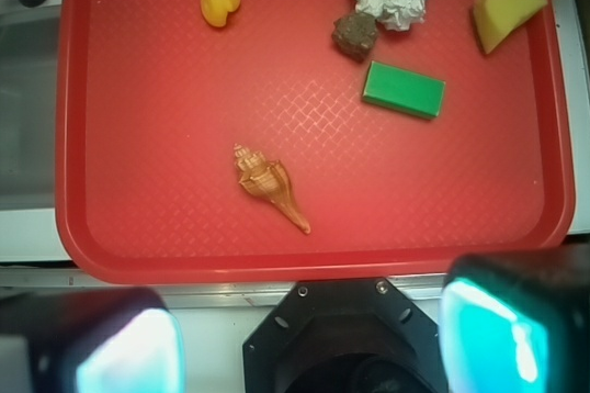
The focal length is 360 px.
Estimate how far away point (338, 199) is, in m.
0.29
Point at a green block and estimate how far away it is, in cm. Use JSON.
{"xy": [403, 90], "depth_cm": 28.0}
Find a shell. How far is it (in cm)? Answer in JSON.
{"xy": [269, 184], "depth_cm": 27.1}
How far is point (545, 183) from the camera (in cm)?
28.9
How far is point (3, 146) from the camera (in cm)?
28.5
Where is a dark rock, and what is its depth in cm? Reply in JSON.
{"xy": [356, 34], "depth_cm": 27.2}
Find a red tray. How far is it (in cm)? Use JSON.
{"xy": [102, 243], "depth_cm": 27.8}
